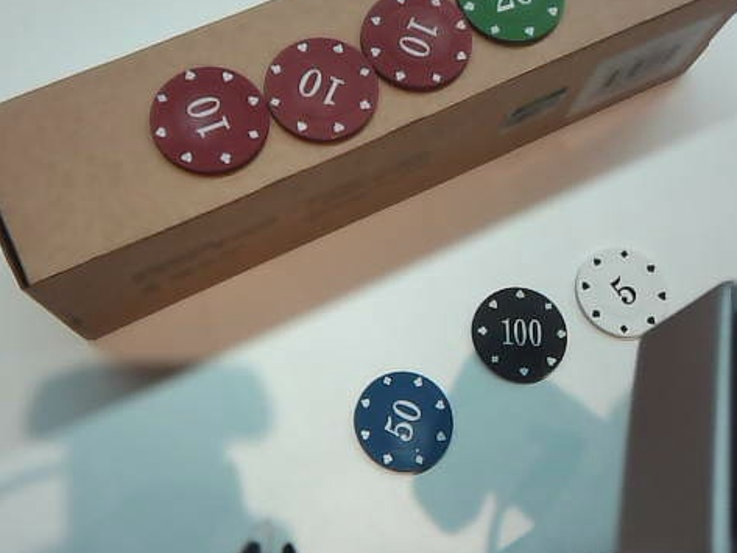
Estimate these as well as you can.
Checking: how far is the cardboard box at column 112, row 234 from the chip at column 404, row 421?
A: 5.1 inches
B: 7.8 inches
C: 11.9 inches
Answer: A
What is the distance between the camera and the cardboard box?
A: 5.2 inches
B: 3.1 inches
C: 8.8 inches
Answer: C
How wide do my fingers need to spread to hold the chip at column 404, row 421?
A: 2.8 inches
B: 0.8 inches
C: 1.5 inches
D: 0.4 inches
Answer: C
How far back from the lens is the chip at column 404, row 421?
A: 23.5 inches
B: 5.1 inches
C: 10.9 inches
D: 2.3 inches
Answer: C
